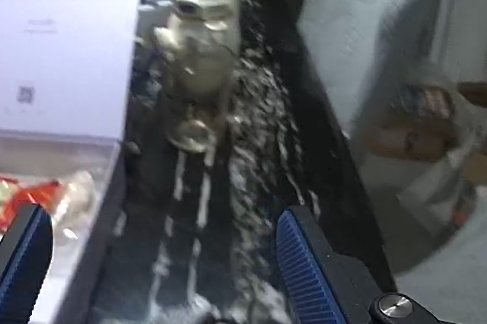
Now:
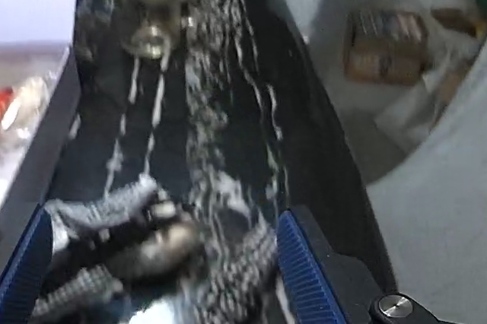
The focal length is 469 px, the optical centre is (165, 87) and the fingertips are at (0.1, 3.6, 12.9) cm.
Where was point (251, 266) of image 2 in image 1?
out of view
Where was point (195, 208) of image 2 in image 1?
[241, 320]
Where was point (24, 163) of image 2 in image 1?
[76, 268]
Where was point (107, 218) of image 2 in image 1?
out of view
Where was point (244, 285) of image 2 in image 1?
out of view
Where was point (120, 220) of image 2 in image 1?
out of view
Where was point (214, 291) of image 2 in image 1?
out of view
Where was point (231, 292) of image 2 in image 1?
out of view
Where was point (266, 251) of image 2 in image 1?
out of view
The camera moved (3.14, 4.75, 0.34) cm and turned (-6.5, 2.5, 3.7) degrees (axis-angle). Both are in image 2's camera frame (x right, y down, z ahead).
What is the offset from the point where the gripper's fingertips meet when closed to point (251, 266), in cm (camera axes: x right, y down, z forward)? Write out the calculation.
Same point in image 1: out of view, so can't triangulate
Estimated depth ≈ 27.8 cm
Right of the camera ≈ 5.5 cm
Down from the camera ≈ 11.3 cm
Offset = (right, down, depth) − fingertips = (5.5, 11.3, 27.8) − (0.1, 3.6, 12.9) = (5.4, 7.7, 14.9) cm
Between the fingers? no
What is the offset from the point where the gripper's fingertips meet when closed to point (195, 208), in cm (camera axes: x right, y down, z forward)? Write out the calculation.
Same point in image 1: (241, 320)
Lens distortion: too large to triangulate
Estimated depth ≈ 35.8 cm
Right of the camera ≈ 2.4 cm
Down from the camera ≈ 9.4 cm
Offset = (right, down, depth) − fingertips = (2.4, 9.4, 35.8) − (0.1, 3.6, 12.9) = (2.3, 5.8, 22.9) cm
Between the fingers? no
